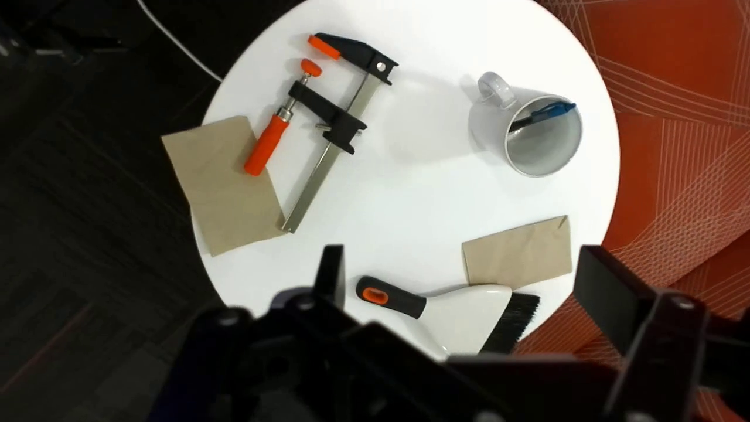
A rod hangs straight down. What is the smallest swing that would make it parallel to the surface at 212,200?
~89°
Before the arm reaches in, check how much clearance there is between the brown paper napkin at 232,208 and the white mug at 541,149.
~258 mm
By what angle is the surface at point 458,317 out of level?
~2°
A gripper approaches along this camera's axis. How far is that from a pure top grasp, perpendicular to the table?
~23°
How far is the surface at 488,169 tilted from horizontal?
~0°
